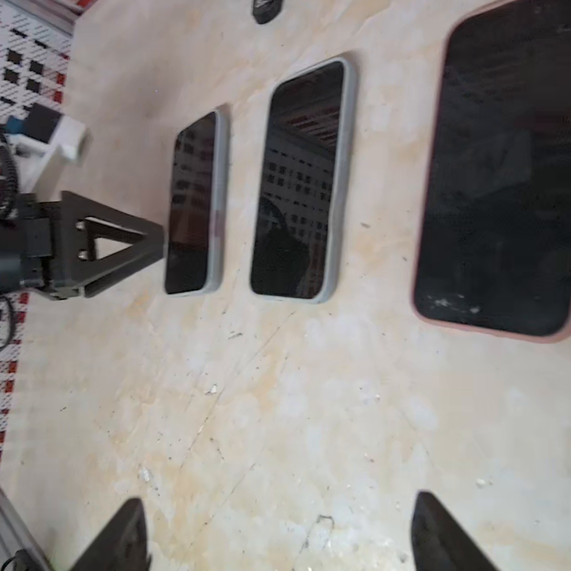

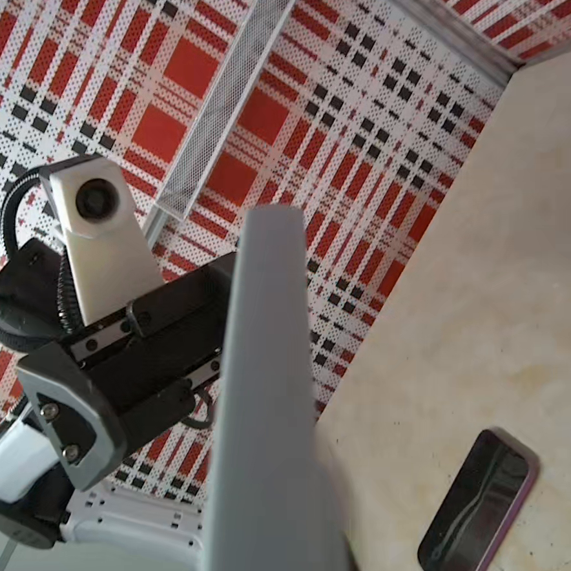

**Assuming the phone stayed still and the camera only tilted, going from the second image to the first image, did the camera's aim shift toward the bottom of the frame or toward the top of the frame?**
Toward the bottom of the frame.

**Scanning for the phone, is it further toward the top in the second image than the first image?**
No.

